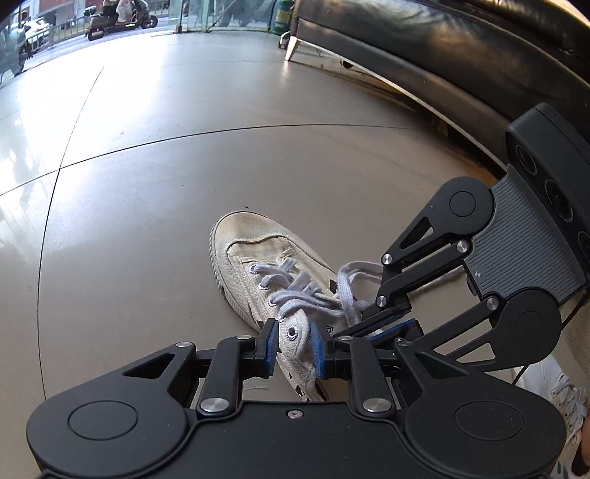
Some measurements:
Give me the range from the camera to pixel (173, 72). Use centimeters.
64.0 cm
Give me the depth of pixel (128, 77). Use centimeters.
59.4 cm
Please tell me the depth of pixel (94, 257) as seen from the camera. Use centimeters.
24.1 cm
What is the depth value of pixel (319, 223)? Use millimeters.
339 mm
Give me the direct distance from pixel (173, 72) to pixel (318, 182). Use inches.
25.8 in
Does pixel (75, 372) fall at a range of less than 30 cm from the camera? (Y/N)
Y
